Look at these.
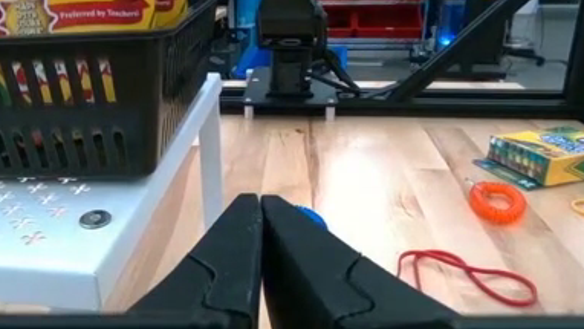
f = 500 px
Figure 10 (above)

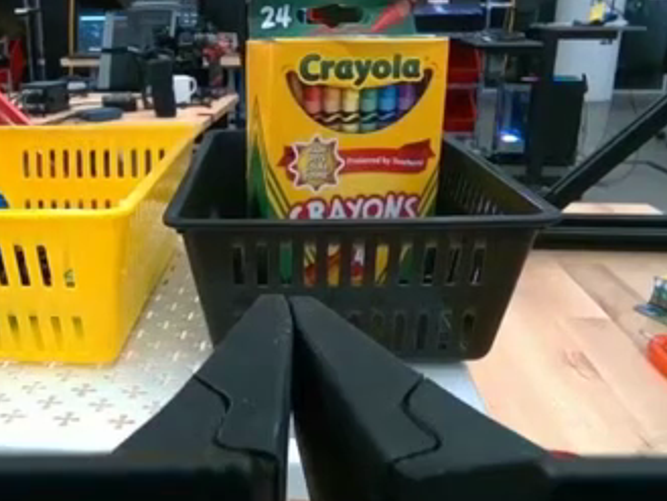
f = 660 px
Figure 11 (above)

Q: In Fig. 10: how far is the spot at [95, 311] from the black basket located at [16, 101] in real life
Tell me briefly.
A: 70 millimetres
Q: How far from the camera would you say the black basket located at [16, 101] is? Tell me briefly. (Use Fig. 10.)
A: I'd estimate 144 millimetres.
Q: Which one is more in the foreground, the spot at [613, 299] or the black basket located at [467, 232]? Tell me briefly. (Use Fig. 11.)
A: Should be the black basket located at [467, 232].
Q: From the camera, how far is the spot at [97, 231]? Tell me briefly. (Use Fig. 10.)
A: 140 millimetres.
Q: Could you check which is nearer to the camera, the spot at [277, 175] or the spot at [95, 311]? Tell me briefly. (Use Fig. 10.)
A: The spot at [95, 311].
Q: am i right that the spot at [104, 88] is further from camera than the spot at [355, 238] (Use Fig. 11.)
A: yes
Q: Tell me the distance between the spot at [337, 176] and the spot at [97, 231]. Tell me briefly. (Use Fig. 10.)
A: Somewhere around 376 millimetres.
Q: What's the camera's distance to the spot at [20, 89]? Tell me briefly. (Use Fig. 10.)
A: It's 142 millimetres away.
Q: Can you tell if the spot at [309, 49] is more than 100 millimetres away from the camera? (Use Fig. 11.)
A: yes
